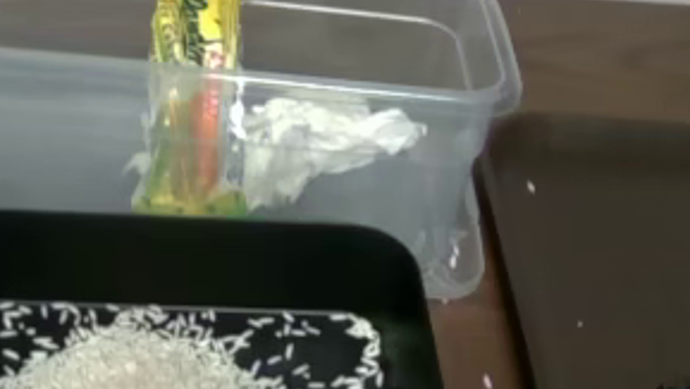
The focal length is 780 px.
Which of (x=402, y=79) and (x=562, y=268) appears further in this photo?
(x=402, y=79)

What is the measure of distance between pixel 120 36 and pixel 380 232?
0.646ft

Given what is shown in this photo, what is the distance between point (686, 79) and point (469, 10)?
24.9 centimetres

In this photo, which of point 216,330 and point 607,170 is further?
point 607,170

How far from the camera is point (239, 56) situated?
1.224 ft

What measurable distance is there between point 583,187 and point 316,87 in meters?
0.199

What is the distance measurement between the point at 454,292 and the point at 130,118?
0.511ft

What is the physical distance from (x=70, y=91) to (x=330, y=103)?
3.83 inches

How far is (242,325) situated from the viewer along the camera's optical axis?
1.030 feet

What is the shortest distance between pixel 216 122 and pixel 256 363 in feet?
0.307

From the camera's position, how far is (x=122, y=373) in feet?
0.941

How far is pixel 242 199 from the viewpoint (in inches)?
12.52

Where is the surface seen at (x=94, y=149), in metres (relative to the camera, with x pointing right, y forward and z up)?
(-0.101, 0.306, 0.018)

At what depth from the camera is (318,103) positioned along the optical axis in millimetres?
283

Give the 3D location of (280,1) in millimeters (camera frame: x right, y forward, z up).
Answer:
(-33, 391, 99)

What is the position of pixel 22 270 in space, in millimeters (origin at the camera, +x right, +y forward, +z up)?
(-128, 303, -30)

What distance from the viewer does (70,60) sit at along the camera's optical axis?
0.273 m

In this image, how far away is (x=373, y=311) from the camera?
0.320 meters

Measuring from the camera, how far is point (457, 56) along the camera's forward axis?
359 mm

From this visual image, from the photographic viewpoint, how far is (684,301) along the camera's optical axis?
1.165 feet

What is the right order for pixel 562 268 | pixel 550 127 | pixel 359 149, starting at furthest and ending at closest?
pixel 550 127
pixel 562 268
pixel 359 149

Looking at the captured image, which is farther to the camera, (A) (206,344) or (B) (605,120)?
(B) (605,120)

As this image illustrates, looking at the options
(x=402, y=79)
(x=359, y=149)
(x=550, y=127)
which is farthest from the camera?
(x=550, y=127)
